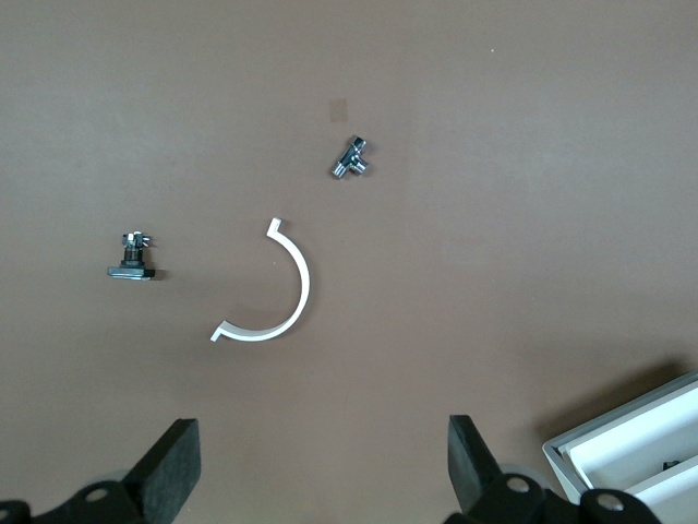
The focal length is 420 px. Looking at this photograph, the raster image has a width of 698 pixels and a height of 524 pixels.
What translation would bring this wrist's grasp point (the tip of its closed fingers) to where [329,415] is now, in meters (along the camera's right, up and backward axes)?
(-0.023, -0.158, -0.460)

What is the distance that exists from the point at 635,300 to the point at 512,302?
0.176m

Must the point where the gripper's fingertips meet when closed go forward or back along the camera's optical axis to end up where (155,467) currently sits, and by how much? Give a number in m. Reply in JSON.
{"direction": "back", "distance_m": 0.047}

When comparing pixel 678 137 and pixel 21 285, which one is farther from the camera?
pixel 21 285

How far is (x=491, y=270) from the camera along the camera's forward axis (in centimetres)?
59.1

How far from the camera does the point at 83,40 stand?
55.3cm

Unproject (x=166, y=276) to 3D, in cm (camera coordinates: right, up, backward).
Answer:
(-26.4, -1.4, -59.7)

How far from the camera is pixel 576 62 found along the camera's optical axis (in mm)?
550

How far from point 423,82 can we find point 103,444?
2.304 ft

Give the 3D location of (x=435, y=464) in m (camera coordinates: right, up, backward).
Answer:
(0.126, -0.298, -0.634)

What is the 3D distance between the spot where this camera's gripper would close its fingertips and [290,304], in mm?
443

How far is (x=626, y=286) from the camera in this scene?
59.2 centimetres

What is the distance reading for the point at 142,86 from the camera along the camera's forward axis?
0.560 meters

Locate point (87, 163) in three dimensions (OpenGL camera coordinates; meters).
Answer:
(-0.363, 0.142, -0.576)

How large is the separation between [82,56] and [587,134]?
68.1 centimetres

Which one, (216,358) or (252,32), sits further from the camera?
(216,358)

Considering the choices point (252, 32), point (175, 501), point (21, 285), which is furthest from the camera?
point (21, 285)

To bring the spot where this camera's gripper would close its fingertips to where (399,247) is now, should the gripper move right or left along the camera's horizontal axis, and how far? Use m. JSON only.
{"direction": "right", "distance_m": 0.076}

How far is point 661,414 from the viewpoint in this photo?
0.535m

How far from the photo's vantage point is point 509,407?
24.41 inches

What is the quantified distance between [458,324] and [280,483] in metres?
0.361

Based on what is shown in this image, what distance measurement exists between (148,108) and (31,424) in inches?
19.72

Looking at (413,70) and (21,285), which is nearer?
(413,70)

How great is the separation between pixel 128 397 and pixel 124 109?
412mm

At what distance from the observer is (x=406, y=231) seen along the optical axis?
23.03 inches

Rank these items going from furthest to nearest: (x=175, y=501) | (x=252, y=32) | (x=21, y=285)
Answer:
(x=21, y=285) → (x=252, y=32) → (x=175, y=501)

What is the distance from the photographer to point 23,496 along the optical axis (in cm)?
64.8
